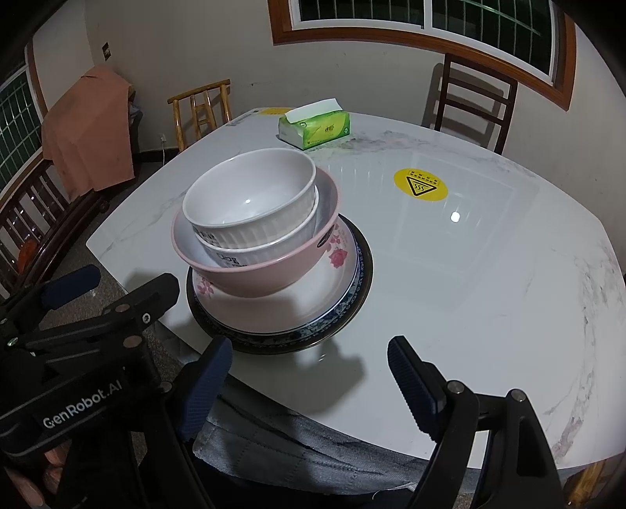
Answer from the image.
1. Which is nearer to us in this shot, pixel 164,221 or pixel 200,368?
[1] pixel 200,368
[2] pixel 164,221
[1] pixel 200,368
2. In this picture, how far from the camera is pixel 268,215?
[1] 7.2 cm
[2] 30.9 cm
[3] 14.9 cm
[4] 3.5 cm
[3] 14.9 cm
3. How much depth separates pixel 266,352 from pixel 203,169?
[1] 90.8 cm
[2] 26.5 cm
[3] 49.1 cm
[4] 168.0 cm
[2] 26.5 cm
